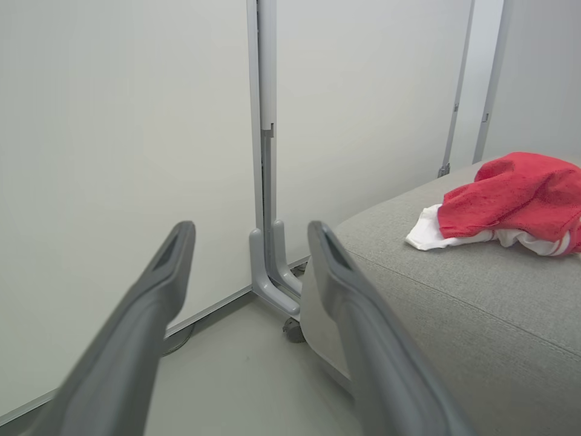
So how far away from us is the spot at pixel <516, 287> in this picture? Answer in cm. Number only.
37.5
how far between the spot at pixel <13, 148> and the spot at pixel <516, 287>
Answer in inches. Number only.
27.5
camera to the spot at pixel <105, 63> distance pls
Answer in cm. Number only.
43.6
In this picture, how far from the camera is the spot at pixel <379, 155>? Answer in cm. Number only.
110.6
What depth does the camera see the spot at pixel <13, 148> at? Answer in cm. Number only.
38.3
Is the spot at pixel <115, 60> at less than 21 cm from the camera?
No
